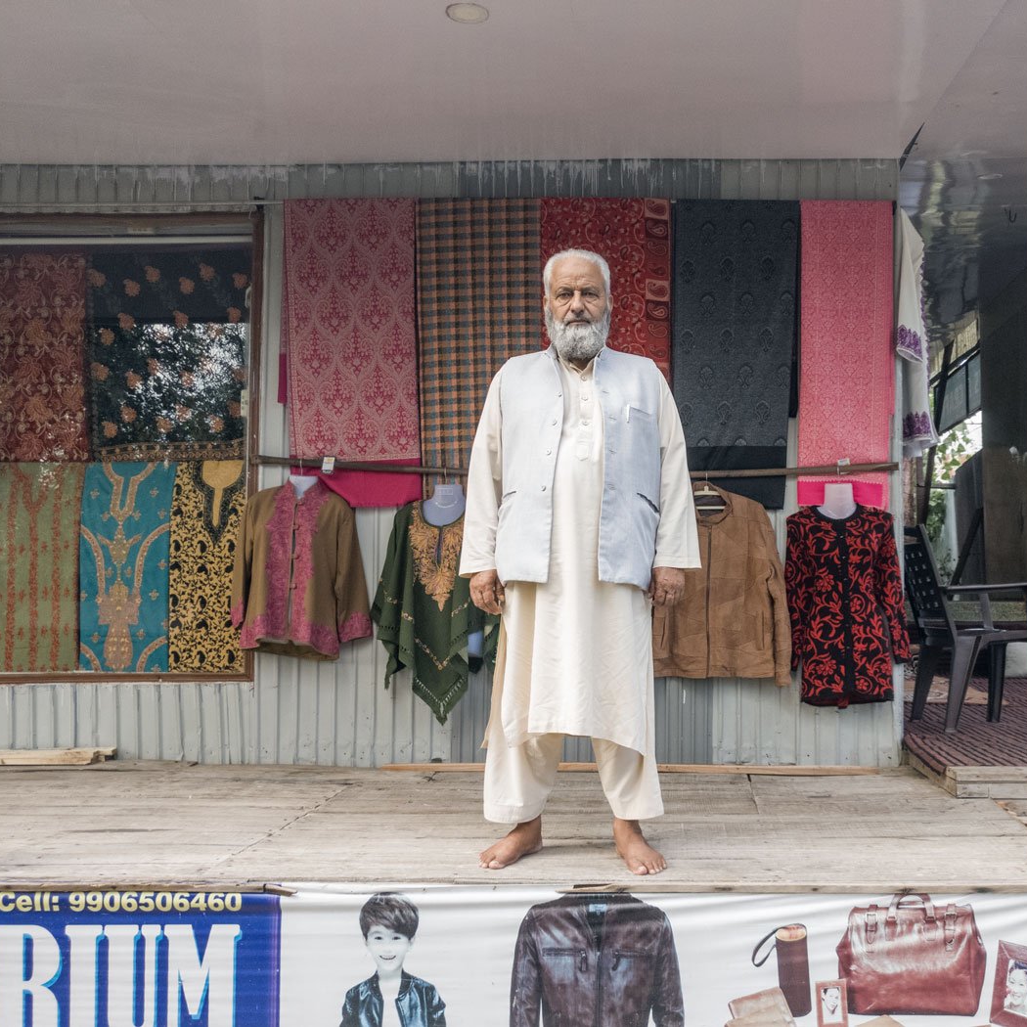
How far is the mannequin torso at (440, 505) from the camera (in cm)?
453.5
